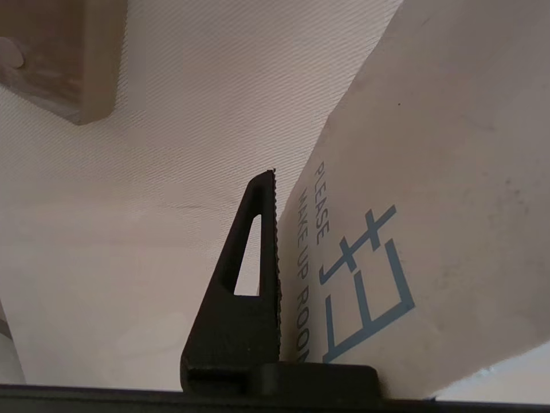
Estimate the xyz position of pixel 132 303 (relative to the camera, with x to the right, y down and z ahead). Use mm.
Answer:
(-111, 75, 277)

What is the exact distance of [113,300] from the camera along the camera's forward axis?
0.936 ft

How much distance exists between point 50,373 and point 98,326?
0.982ft

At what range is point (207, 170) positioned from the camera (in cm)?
18.4

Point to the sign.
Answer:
(433,201)

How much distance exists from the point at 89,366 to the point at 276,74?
1.440 ft

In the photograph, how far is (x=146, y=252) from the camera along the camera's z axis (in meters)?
0.224

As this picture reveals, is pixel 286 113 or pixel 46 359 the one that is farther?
pixel 46 359

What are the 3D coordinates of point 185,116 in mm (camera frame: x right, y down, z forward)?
(-45, -45, 179)

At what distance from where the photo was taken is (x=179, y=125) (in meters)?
0.182

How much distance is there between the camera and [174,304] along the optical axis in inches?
10.04

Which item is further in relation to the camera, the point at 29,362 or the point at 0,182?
the point at 29,362

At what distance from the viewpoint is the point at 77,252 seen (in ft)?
0.835

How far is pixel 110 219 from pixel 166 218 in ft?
0.141

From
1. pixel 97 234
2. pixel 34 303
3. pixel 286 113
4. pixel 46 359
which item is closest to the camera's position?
pixel 286 113

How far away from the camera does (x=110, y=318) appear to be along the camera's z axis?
31.2cm

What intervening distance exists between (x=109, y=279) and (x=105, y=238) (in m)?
0.049

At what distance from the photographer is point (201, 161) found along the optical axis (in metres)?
0.184
